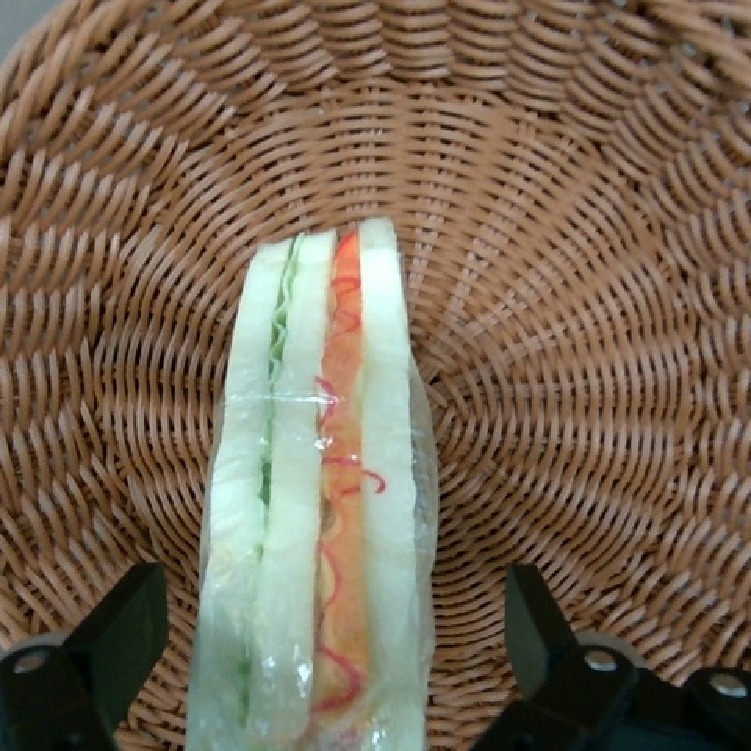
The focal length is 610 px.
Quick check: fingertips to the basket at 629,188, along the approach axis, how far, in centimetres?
5.4 centimetres.
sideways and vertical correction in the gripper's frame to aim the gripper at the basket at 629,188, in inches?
Right by 3.7 inches, then up by 4.3 inches.
